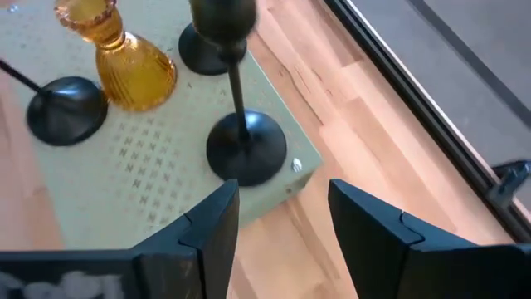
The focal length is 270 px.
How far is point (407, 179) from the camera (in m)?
0.365
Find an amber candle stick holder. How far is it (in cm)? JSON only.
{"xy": [137, 71], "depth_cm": 22.7}
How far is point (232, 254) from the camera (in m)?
0.091
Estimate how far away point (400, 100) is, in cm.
40.5
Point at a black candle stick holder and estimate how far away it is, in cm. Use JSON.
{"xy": [67, 108], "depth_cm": 22.7}
